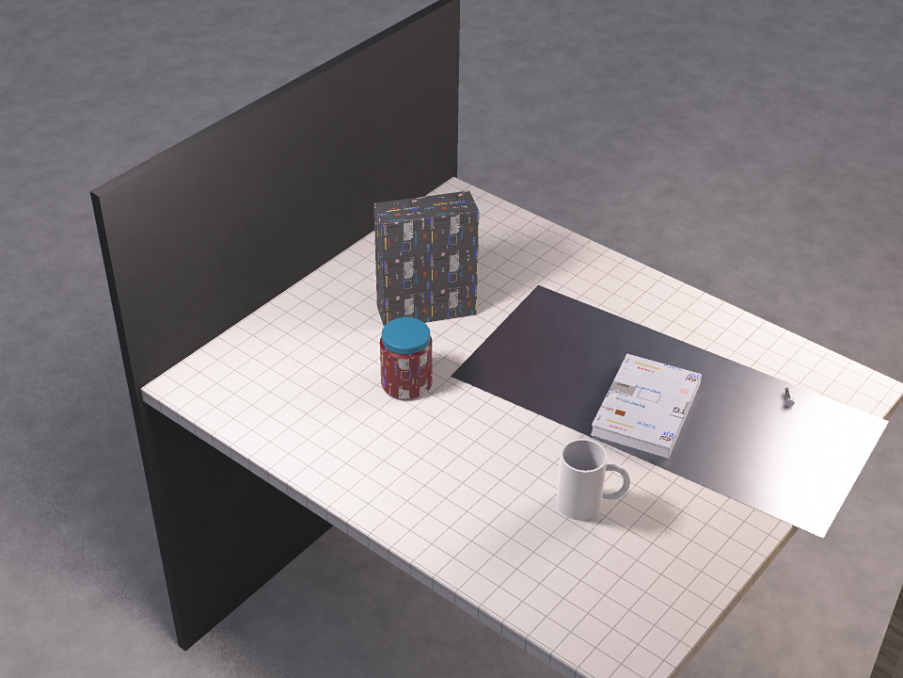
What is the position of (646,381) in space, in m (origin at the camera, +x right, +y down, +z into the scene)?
(0.311, 0.068, 2.150)

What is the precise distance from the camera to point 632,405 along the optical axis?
210.8 centimetres

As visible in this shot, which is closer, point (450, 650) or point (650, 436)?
point (650, 436)

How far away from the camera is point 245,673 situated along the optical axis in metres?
2.554

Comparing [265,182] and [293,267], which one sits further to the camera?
[293,267]

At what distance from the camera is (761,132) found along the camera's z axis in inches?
159.62

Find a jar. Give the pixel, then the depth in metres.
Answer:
[406,358], 2.084 metres

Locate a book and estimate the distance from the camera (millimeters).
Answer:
(646, 405), 2108 millimeters

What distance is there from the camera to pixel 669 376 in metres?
2.161

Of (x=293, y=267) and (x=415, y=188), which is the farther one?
(x=415, y=188)

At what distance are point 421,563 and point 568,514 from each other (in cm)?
22.9

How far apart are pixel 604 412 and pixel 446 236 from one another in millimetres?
384

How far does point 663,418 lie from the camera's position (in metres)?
2.086

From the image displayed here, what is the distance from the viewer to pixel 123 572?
2.738 metres

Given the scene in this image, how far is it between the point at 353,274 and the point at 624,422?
1.946 ft

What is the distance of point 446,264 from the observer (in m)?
2.222

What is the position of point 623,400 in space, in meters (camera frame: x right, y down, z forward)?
(0.269, 0.097, 2.116)

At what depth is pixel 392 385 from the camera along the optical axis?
6.979ft

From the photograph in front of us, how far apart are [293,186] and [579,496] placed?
73.2cm
